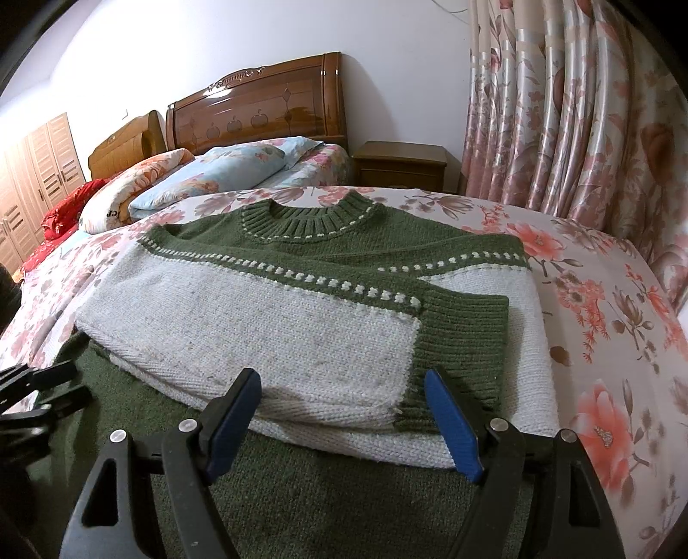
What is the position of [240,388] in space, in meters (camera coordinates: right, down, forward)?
(-0.038, 0.033, 0.091)

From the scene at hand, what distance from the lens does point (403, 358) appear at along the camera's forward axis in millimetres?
124

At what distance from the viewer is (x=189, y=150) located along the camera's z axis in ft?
5.016

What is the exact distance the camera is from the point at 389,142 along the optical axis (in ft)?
4.430

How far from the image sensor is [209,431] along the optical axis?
66mm

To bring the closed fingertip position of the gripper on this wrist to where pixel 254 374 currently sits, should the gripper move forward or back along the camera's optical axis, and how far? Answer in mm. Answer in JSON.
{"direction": "back", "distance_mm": 25}

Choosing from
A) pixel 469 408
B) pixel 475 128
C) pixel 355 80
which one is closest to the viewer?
pixel 469 408

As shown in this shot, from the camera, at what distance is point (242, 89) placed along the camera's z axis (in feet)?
3.957

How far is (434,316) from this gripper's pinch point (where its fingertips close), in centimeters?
5.6

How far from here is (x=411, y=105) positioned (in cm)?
114.9

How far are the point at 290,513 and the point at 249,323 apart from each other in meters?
0.107

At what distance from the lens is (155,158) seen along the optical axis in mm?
983

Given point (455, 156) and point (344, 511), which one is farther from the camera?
point (455, 156)

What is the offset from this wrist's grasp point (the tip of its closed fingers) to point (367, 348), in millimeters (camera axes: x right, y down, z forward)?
(12, -12, 2)

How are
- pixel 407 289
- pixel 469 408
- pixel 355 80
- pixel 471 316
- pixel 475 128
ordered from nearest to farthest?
1. pixel 469 408
2. pixel 471 316
3. pixel 407 289
4. pixel 475 128
5. pixel 355 80

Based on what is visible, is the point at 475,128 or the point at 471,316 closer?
the point at 471,316

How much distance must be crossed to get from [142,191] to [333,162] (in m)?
0.949

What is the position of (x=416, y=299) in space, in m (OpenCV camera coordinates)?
(0.042, -0.001, 0.147)

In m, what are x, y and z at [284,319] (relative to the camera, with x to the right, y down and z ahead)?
(-0.034, 0.011, 0.151)

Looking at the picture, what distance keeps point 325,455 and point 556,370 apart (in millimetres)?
151

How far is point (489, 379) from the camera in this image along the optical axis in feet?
0.335

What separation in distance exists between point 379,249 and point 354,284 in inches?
2.17

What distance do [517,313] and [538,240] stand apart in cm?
16.7

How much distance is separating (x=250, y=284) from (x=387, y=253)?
0.102 metres

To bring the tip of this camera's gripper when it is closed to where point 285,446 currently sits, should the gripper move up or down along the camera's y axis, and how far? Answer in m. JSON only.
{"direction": "down", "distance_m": 0.033}

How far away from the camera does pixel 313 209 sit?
276 millimetres

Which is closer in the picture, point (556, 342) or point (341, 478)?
point (341, 478)
